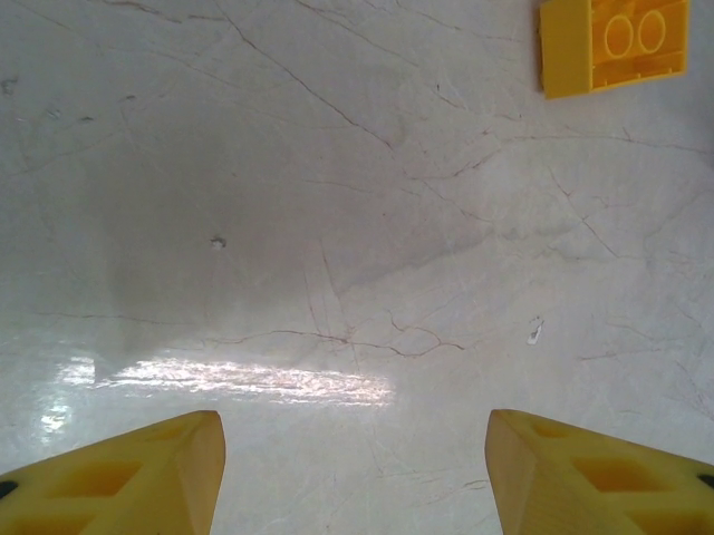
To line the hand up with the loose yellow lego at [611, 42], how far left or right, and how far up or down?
right 3.4 inches / up 3.0 inches
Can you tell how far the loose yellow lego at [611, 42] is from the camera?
5.7 inches
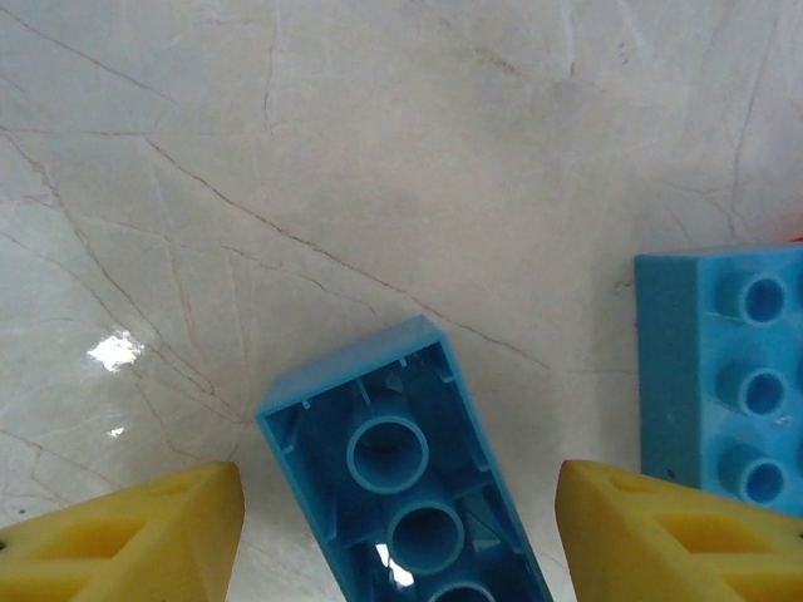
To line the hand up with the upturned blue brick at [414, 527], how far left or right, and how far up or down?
right 0.1 inches / down 0.1 inches
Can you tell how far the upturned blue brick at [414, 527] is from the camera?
3.4 inches
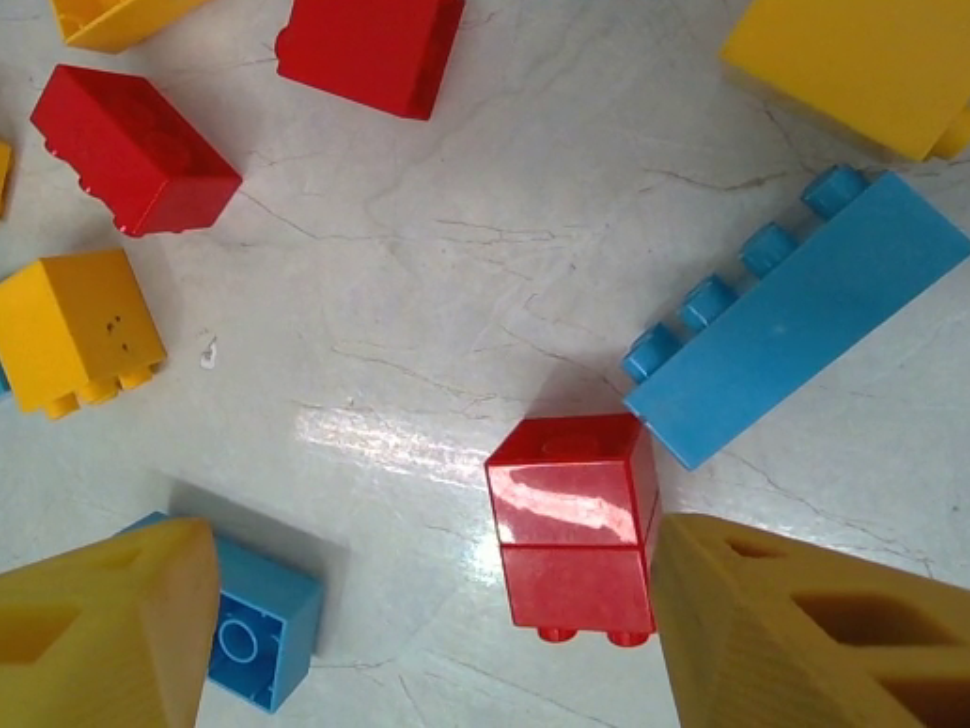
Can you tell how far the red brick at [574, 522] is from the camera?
6.1 inches
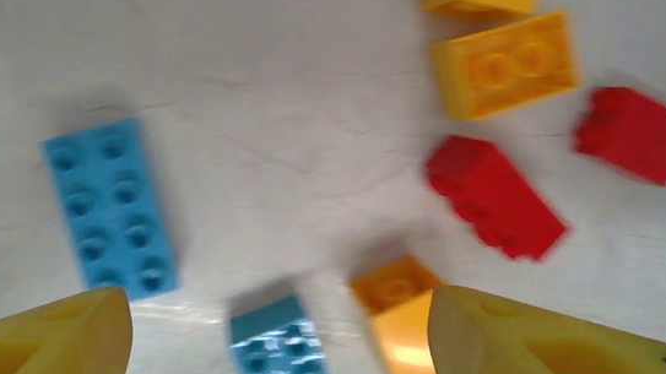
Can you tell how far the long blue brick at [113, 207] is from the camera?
6.5 inches
